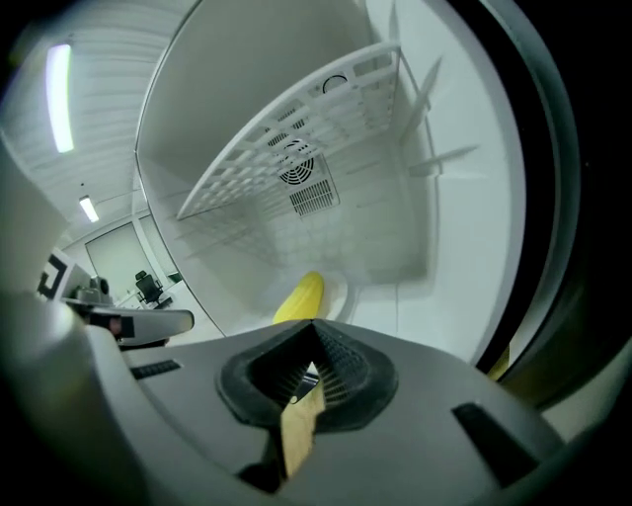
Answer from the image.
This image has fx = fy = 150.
- point (292, 327) camera range: 9.8 cm
- spatial distance the shelf near (286, 148) to point (268, 152): 2.7 cm
- the shelf near (286, 148) depth from viewpoint: 16.4 cm
- farther of point (268, 152) and point (336, 255): point (336, 255)
- distance from camera to point (414, 232): 21.9 cm
